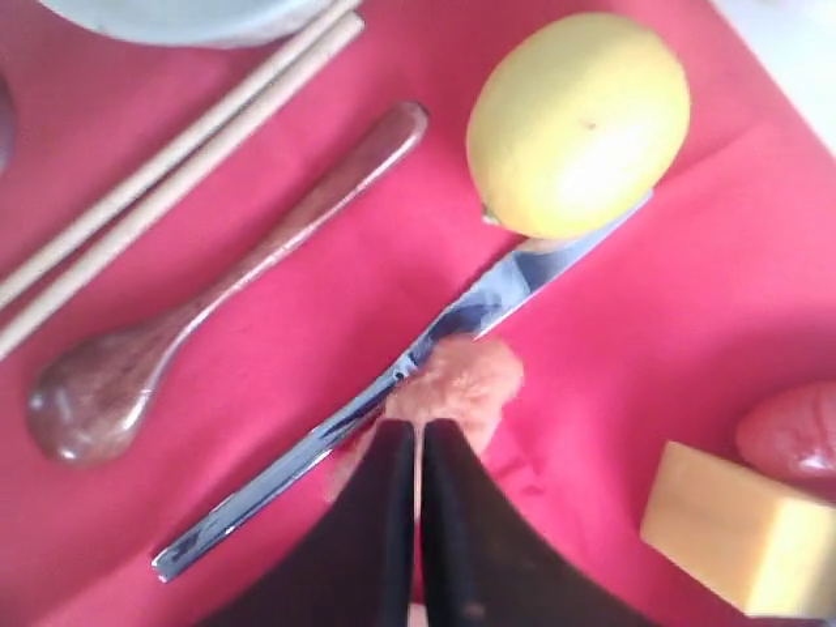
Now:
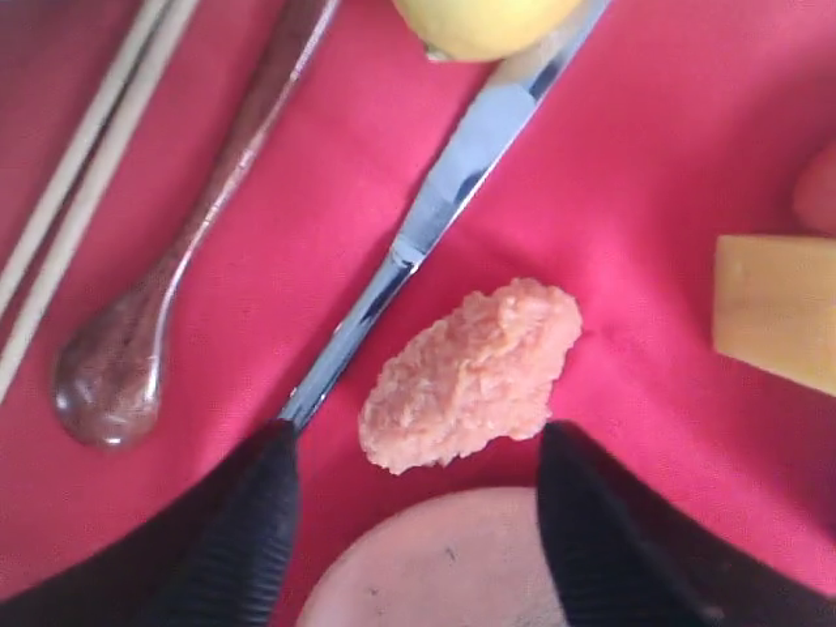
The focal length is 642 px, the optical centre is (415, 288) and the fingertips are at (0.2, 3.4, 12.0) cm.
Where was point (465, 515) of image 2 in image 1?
out of view
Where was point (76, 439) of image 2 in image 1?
[37, 442]
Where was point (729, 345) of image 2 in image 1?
[654, 536]
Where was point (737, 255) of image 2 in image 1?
[680, 459]
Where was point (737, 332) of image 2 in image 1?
[663, 527]
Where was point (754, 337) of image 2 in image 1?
[677, 537]
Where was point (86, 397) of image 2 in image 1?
[67, 409]
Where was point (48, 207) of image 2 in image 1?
[90, 223]
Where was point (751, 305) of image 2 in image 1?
[681, 507]
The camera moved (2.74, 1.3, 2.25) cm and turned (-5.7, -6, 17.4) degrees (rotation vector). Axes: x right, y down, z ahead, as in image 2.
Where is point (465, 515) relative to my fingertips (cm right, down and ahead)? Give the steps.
In image 1: out of view, so can't triangulate
Estimated depth ≈ 18.9 cm
Right of the camera = (x − centre x) × depth ÷ focal length = (465 − 415) × 18.9 ÷ 642 = 1.5 cm
Down from the camera = (y − centre y) × depth ÷ focal length = (515 − 288) × 18.9 ÷ 642 = 6.7 cm
From the fingertips = (right, down, depth) − fingertips = (1.5, 6.7, 18.9) − (0.2, 3.4, 12.0) = (1.3, 3.3, 6.9) cm
Would closing now pinch that exact spot? no
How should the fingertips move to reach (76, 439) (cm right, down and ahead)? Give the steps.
In image 1: (37, 442)
Lens distortion: small
Corrected for the turn = (37, 442) rotated by (5.7, 6, -17.4) degrees = (178, 459)
Parallax in x = 178 − 76 = 102 px
Pixels from centre = 178 − 415 = -237 px
Depth = (focal length × move right − pixels from centre × move ahead) ÷ parallax = (642 × 2.74 − (-237) × 2.25) ÷ 102 = (1759.08 − (-533.25)) ÷ 102 = 2292.33 ÷ 102 = 22.5 cm
Right of the camera ≈ -11.7 cm
Down from the camera ≈ 5.2 cm
From the fingertips = (right, down, depth) − fingertips = (-11.7, 5.2, 22.5) − (0.2, 3.4, 12.0) = (-11.9, 1.8, 10.5) cm
Would closing now pinch that exact spot? no
